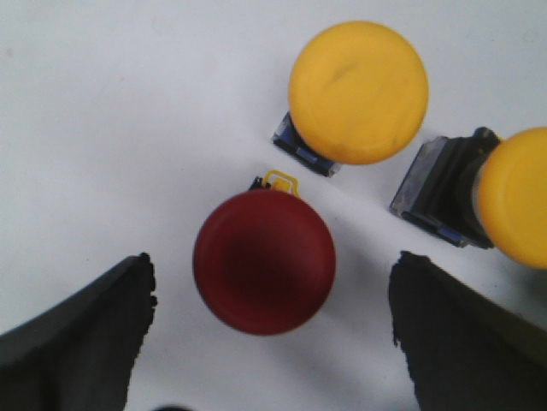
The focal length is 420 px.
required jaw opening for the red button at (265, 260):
3.8 centimetres.
